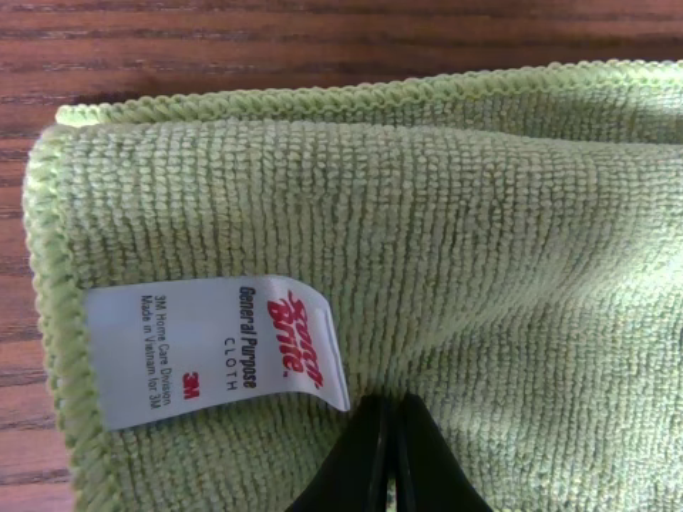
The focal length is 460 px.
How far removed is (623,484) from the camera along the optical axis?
9.5 cm

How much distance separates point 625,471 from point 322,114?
0.325ft

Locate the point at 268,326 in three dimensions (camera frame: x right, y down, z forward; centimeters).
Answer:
(-1.3, 1.2, 8.4)

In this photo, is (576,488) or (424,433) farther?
(576,488)

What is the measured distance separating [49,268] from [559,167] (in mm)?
88

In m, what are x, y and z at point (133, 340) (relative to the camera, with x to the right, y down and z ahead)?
(-0.035, 0.014, 0.083)

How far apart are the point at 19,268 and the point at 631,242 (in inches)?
4.55

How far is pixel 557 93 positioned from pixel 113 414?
0.333 ft

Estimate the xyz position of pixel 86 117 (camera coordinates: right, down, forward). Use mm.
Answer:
(-45, -25, 87)

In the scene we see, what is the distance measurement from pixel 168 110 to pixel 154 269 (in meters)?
0.029

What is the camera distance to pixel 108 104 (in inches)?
3.43

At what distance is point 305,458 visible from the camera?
8.9cm

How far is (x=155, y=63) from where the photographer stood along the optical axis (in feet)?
0.295

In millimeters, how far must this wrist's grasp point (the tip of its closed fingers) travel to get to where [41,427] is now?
68

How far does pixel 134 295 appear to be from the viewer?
83 millimetres

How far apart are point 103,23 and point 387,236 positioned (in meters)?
0.066

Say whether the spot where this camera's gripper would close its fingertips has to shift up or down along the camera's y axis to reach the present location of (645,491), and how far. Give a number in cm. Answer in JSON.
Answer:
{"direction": "down", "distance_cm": 1.9}

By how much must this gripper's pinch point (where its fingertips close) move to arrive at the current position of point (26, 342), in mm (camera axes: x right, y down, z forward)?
(-69, -17, 0)

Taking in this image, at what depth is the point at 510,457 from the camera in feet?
0.302

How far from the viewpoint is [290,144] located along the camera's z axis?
78 mm

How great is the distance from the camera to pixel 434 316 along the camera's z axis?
0.084 meters

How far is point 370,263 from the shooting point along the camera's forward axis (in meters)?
0.082

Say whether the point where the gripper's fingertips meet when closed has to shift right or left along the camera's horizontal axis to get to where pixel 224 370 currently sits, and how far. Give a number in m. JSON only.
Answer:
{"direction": "left", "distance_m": 0.029}
